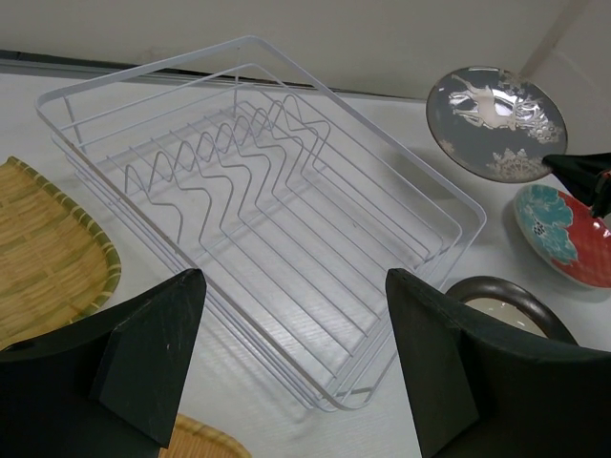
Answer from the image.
Report the depth value at the spot at (237,218). I need it in centimetres. Answer in JSON.
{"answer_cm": 47.9}
In this picture, how far from the camera is the spot at (388,437), in centimetres? Answer in JSON.
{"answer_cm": 37.5}
Compared with the spot at (210,291), is the spot at (448,167) closer to the camera? Answer in JSON.
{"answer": false}
what's the real distance the spot at (210,291) to the spot at (388,437)
I need it in centimetres. Answer in JSON.
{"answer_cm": 23.9}
Check which of the spot at (126,20) and the spot at (539,240) is farther from the camera. Answer in JSON.
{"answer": "spot at (539,240)"}
What depth would a depth sensor at the camera report for the spot at (149,13), in centimetres? Answer in JSON.
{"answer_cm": 53.7}
